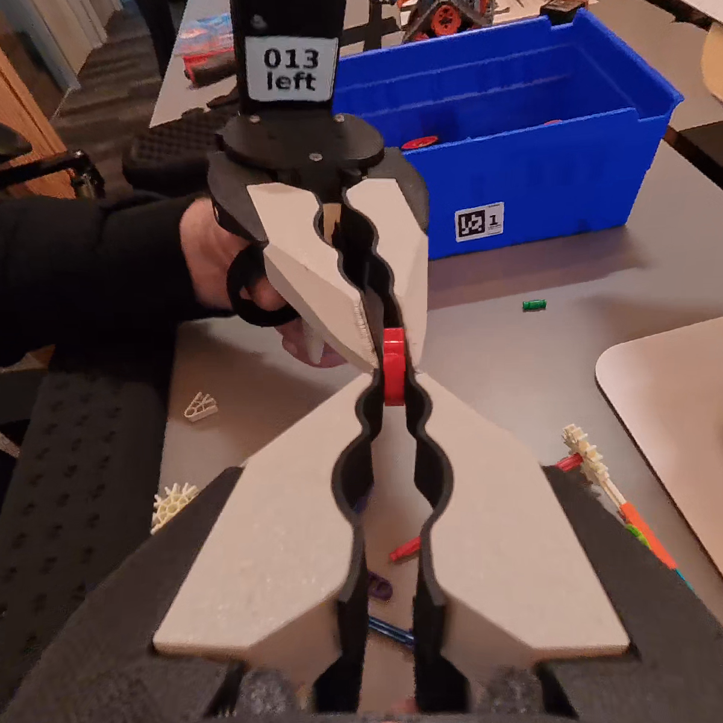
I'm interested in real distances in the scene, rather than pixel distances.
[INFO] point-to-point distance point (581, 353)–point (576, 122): 160 millimeters
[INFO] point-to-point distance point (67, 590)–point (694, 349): 417 millimeters
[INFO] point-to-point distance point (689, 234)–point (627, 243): 50 millimeters
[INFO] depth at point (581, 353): 340 millimeters
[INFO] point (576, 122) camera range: 351 millimeters
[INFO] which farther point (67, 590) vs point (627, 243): point (627, 243)
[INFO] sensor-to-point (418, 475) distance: 109 millimeters
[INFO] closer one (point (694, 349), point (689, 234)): point (694, 349)
